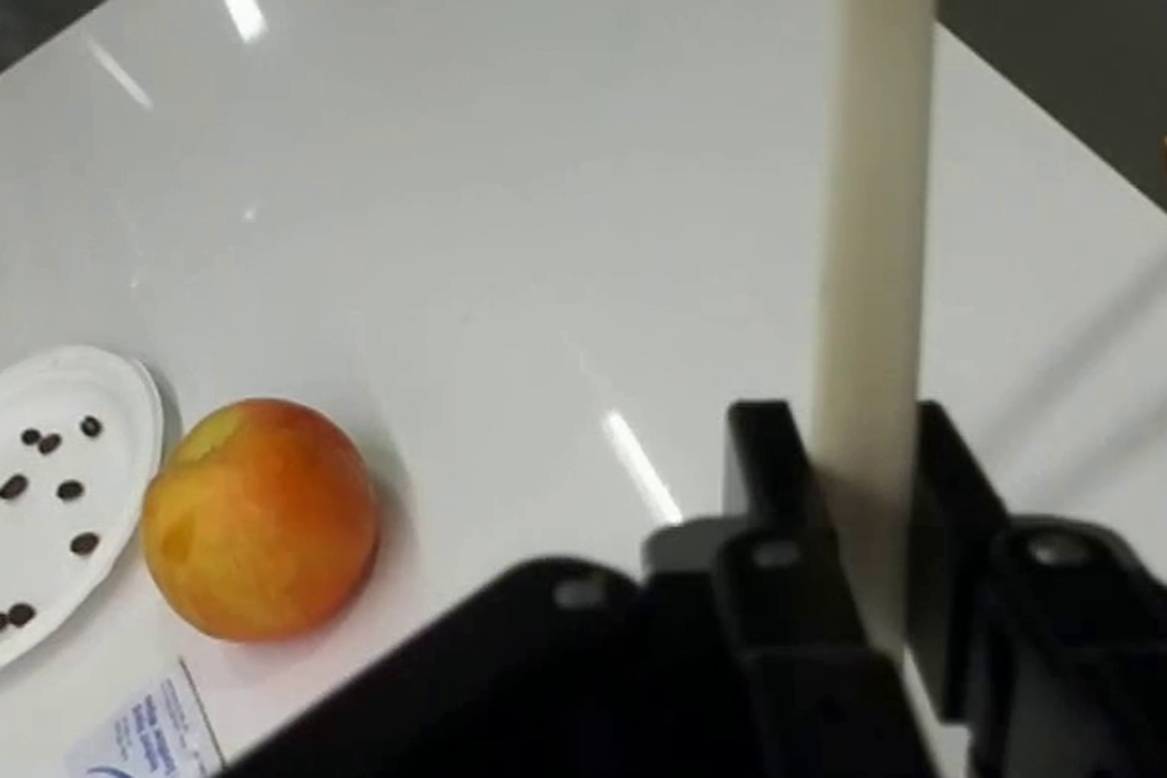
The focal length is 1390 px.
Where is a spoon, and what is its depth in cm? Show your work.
Pixel: (879, 196)
Endpoints: (820, 239), (926, 245)
Apparent size = √((926 − 820)² + (245 − 239)²) = 106 px
Real size ≈ 1.1 cm
Depth = focal length × real size ÷ apparent size = 1390 × 1.1 ÷ 106 = 14.4 cm
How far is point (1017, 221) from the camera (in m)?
0.438
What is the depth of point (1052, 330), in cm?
41.0
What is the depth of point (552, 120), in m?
0.566
